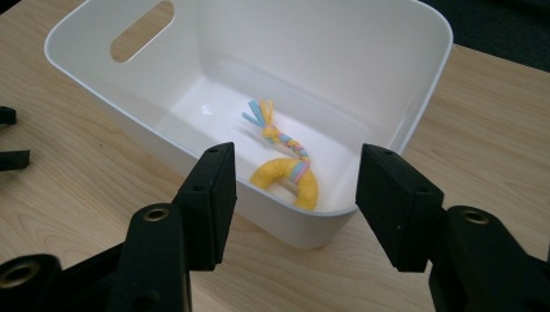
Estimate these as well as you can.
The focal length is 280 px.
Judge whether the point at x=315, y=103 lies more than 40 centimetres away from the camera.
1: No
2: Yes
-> 1
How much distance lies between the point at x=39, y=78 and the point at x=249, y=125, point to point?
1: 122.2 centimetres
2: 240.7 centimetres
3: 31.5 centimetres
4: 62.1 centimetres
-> 3
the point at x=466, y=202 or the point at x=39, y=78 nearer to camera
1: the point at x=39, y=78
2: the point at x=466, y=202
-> 2
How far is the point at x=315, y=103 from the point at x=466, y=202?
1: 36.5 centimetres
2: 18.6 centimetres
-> 2
